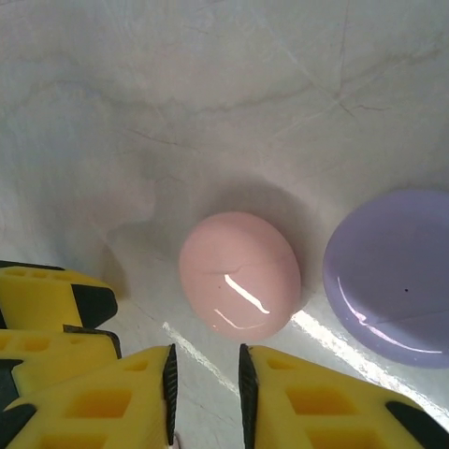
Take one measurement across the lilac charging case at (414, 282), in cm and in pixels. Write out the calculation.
Actual size: about 5.0 cm
Opposite edges: (414, 190), (414, 365)
Size in pixels = 365 - 190 = 175 px
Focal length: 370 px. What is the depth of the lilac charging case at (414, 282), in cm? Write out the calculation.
Distance = focal length * actual size / size in pixels = 370 * 5.0 / 175 = 10.6 cm
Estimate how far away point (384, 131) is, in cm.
11.1
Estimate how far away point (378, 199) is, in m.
0.110
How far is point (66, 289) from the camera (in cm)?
18.6
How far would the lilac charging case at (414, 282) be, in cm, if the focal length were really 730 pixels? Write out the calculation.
Distance = focal length * actual size / size in pixels = 730 * 5.0 / 175 = 20.9 cm
